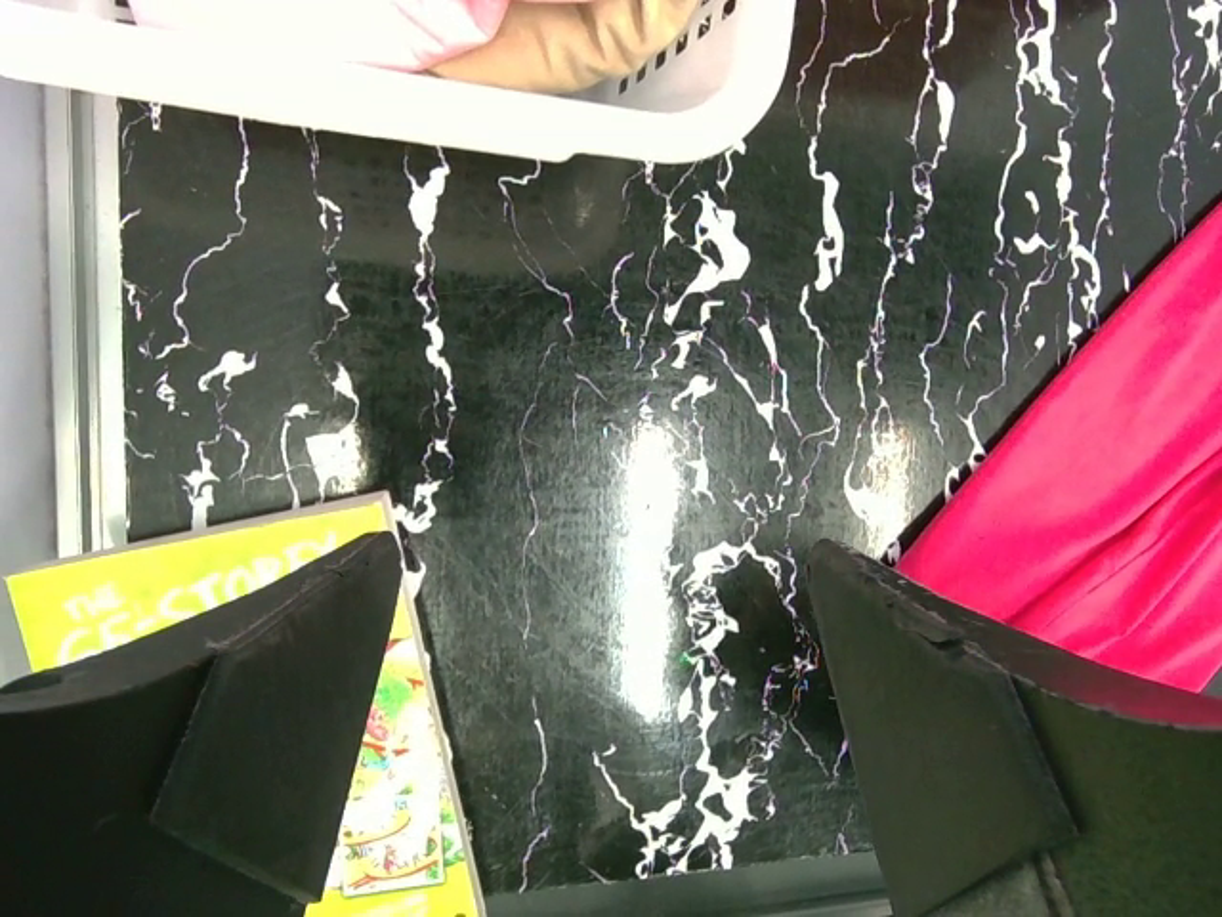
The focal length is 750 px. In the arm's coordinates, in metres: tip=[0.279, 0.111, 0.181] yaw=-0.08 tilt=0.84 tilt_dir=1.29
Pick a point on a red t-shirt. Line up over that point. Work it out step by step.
Red t-shirt: at (1108, 518)
Where the gripper would land: (519, 492)
Offset right in the picture ~ 0.299 m
Offset up in the picture ~ -0.015 m
Picture right, in the arm's axes = (cos(yaw), sin(yaw)) = (cos(-0.08), sin(-0.08)) = (0.997, -0.080)
Picture up, in the arm's axes = (-sin(yaw), cos(yaw)) = (0.080, 0.997)
Move = offset right * picture right + offset up * picture up = 0.299 * (0.997, -0.080) + (-0.015) * (0.080, 0.997) = (0.297, -0.039) m
Goal = tip + move = (0.279, 0.111) + (0.297, -0.039) = (0.576, 0.072) m
Distance to move = sqrt(0.297**2 + (-0.039)**2) = 0.300 m
Already lined up (within 0.02 m)? 0.300 >= 0.02, so no
